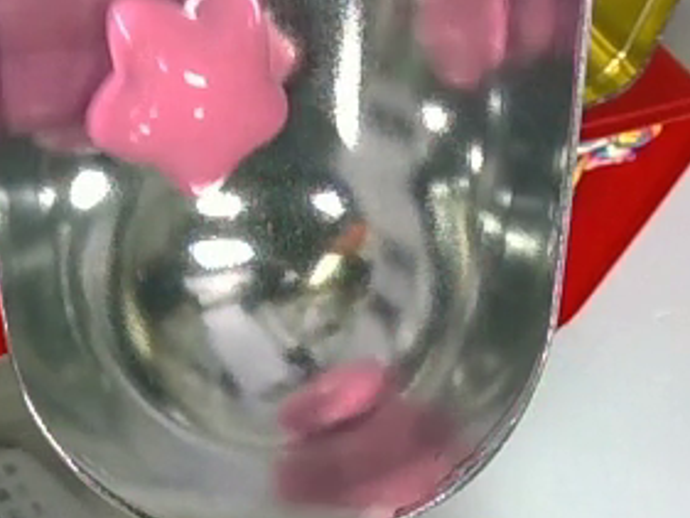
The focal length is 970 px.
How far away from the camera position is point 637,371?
698mm

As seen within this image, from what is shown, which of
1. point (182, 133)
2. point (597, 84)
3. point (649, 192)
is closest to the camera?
point (182, 133)

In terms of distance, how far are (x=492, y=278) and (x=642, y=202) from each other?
17.93 inches

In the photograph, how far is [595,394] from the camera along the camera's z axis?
725 millimetres

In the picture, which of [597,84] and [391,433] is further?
[597,84]

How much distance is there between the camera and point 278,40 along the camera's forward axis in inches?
3.98

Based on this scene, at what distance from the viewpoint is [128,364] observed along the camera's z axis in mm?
106

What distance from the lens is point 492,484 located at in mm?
805

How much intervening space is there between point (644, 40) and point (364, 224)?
12.78 inches

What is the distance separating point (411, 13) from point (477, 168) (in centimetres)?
1.8

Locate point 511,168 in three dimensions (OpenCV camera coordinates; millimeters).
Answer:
(19, -10, 110)

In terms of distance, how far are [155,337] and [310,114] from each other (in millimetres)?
30

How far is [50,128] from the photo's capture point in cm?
10.2

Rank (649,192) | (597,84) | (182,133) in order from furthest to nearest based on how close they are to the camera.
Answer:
(649,192) → (597,84) → (182,133)

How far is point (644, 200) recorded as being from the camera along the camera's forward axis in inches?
21.23

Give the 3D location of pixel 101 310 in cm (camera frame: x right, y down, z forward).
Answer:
(-2.7, 0.6, 10.6)

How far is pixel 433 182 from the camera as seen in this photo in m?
0.109

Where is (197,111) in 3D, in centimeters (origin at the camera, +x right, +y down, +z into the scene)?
(-1.5, -1.5, 10.1)

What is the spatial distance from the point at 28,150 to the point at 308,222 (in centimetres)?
3.1

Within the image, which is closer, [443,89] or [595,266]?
[443,89]

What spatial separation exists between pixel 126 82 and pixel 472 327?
4.6 centimetres

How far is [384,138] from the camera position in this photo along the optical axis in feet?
0.349

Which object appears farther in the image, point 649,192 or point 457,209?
point 649,192
